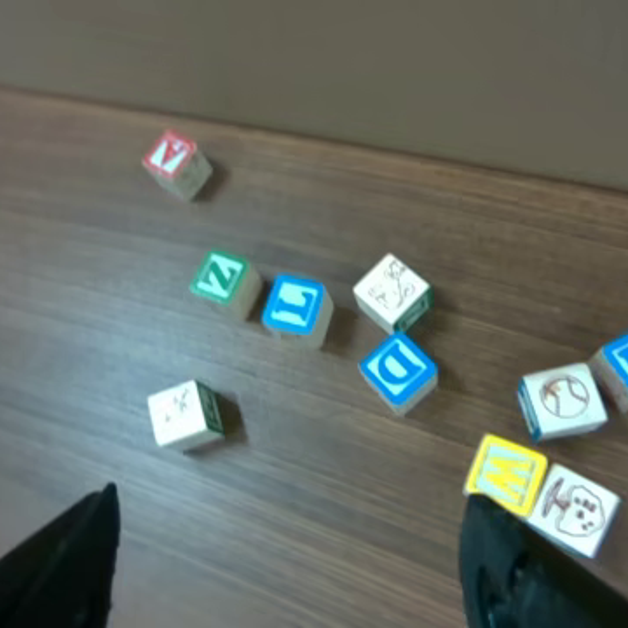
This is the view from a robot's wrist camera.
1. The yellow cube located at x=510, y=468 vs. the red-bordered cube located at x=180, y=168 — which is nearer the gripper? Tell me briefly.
The answer is the yellow cube.
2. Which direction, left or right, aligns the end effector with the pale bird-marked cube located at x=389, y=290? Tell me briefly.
Right, I think.
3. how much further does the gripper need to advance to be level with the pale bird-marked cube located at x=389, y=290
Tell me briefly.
That'd be 21.2 centimeters.
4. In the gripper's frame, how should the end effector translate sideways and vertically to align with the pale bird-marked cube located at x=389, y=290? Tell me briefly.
Move the gripper 5.3 centimeters right and 4.5 centimeters down.
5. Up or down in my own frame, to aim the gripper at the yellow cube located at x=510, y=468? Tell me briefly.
Move down.
